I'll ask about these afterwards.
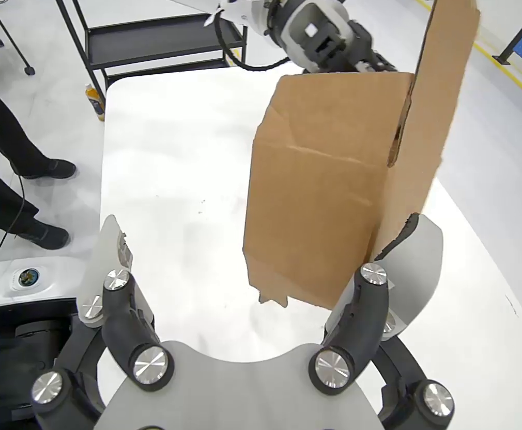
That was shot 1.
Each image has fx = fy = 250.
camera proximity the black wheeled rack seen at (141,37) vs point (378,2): black wheeled rack seen at (141,37)
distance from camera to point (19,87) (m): 1.35
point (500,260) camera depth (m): 1.17
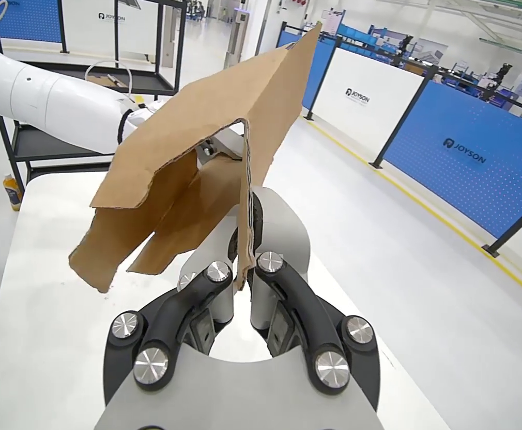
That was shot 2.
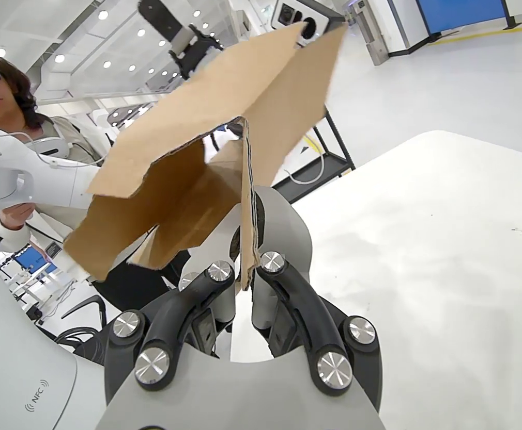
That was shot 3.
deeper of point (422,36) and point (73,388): point (422,36)
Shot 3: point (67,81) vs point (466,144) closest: point (466,144)
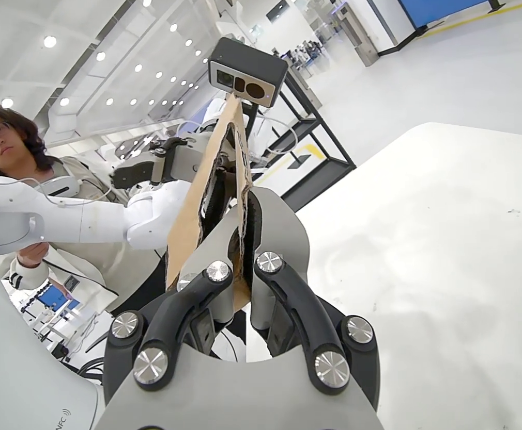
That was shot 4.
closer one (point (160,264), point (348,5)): point (160,264)
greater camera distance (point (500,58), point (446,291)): point (500,58)
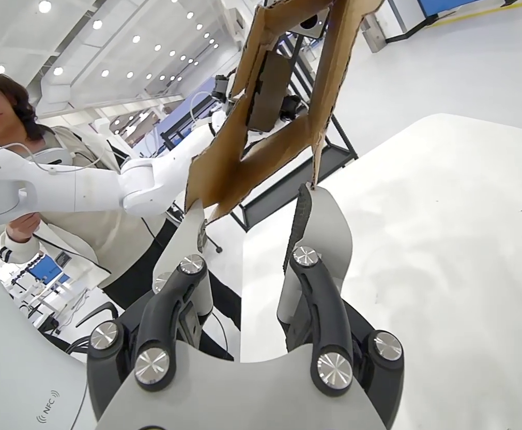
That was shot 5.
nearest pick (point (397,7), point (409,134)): point (409,134)
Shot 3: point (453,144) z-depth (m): 0.51
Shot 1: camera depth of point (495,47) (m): 2.05
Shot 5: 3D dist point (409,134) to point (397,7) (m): 3.90
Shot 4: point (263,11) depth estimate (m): 4.99
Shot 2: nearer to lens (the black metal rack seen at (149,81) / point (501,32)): black metal rack seen at (149,81)
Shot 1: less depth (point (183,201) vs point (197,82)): point (183,201)
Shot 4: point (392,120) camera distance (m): 2.12
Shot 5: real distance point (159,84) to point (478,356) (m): 6.61
